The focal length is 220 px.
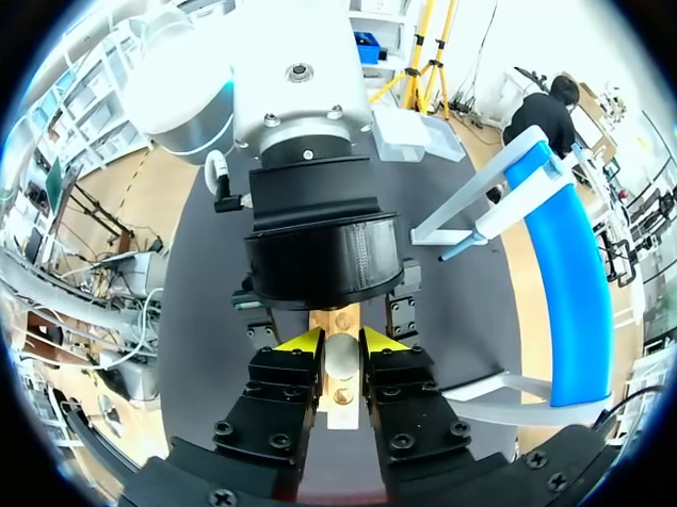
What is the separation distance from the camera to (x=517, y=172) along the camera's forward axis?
0.571ft

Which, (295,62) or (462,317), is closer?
(295,62)

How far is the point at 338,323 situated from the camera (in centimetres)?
25.3

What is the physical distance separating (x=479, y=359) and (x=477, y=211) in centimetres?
30.3

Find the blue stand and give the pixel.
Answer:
(563, 276)

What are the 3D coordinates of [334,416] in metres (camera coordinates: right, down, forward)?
(-0.006, 0.187, 0.207)

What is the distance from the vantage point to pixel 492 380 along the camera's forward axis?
0.27 metres

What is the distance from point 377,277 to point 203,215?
448 millimetres

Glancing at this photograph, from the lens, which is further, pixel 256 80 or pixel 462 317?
pixel 462 317

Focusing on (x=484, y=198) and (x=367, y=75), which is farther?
(x=367, y=75)

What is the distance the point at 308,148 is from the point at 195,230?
38.8 centimetres

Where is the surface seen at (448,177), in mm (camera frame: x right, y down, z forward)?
(249, -172, 447)

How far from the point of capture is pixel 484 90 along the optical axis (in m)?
1.57

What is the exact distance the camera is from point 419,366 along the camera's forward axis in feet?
0.28

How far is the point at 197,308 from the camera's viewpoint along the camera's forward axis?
33.3cm

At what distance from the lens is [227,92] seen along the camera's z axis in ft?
0.45

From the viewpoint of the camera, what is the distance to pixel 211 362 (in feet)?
0.98
